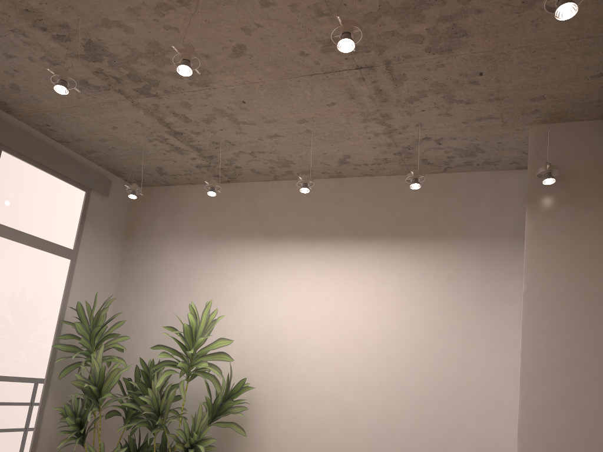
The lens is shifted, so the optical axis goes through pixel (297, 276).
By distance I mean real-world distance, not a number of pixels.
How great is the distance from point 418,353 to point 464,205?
1269mm

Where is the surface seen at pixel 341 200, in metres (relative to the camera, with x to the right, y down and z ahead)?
(0.40, -0.68, 4.70)

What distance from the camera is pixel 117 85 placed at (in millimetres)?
3639

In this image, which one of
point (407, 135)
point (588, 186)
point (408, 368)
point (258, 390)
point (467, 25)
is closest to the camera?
point (467, 25)

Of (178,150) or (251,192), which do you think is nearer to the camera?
(178,150)

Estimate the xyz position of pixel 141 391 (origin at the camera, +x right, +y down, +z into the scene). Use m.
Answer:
(-1.37, 1.01, 4.54)

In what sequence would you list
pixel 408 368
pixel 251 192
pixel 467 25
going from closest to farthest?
pixel 467 25
pixel 408 368
pixel 251 192

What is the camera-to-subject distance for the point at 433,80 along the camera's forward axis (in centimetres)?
313

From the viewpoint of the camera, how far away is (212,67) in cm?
328

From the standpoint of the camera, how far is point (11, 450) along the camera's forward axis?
4.44 m

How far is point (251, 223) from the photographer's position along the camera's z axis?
16.5 ft

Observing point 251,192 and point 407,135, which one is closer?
point 407,135

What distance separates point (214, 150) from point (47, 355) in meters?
2.40

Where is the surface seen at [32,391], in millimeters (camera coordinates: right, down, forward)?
(-2352, 1023, 4612)

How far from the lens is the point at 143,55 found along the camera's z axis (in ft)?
10.7

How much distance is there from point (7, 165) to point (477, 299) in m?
3.98

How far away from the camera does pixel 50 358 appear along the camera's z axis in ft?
15.6

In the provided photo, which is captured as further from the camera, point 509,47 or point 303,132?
point 303,132

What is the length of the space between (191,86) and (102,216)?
2269 millimetres

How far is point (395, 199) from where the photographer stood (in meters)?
4.50

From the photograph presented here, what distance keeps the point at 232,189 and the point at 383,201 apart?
5.16 ft

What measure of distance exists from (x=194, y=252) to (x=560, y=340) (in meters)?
3.42

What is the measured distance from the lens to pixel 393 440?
405 cm
